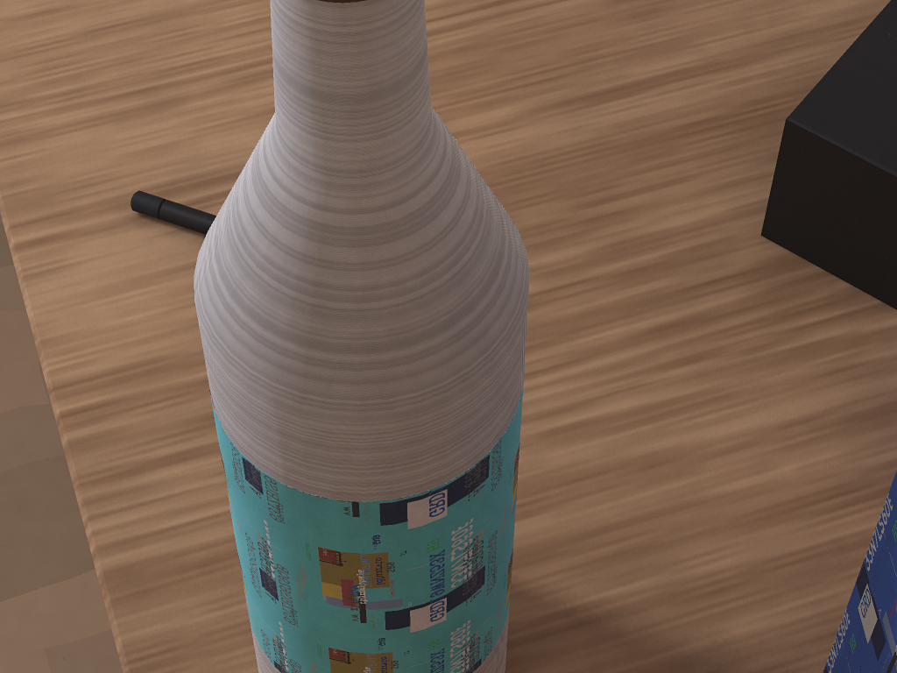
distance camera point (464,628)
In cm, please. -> Approx. 50 cm
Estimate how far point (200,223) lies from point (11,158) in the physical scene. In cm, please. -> Approx. 8 cm
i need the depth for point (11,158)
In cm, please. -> Approx. 69 cm
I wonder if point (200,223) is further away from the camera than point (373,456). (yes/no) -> Yes
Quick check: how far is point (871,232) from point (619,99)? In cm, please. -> Approx. 12 cm
